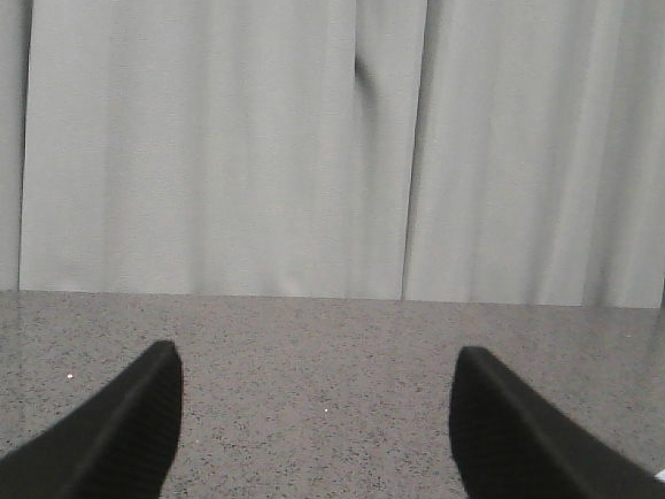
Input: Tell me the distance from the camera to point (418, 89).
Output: 65.4 cm.
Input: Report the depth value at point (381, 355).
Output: 56.1 cm.
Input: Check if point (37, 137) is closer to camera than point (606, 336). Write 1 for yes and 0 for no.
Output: 1
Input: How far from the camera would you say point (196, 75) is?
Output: 57.3 cm.
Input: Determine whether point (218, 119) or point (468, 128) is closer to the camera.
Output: Point (218, 119).
